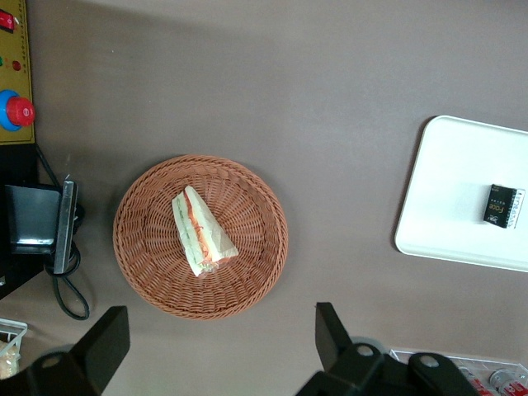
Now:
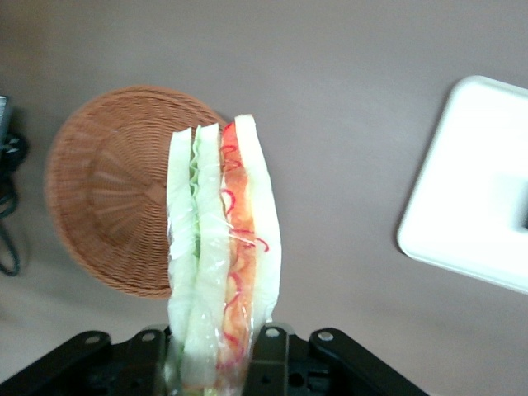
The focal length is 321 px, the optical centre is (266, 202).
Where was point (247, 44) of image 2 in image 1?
[263, 106]
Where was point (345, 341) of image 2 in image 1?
on the gripper
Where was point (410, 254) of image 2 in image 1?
[404, 252]
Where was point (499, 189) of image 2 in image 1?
[464, 194]
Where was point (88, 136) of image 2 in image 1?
[142, 198]
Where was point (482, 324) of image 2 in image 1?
[461, 294]
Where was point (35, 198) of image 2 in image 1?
[94, 252]
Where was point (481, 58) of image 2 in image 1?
[442, 100]
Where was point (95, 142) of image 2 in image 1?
[146, 201]
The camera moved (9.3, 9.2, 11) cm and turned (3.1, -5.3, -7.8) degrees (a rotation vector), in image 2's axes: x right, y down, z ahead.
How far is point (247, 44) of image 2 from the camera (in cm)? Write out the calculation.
Match in image 1: (263, 106)
Lens distortion: small
With the camera's turn undone = (263, 106) rotated by (-3.1, 5.3, 7.8) degrees = (304, 127)
Shift in y = 127 - 44 = 83 px
Pixels from centre = 127 - 202 = -75 px
Depth = (focal length · move down - pixels from centre · move ahead) / shift = (321 · 9.2 - (-75) · 11) / 83 = (2953.2 - (-825)) / 83 = 3778.2 / 83 = 45.5 cm
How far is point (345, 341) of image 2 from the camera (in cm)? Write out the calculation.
Match in image 1: it moves with the camera, so can't triangulate
Estimated depth ≈ 10.8 cm
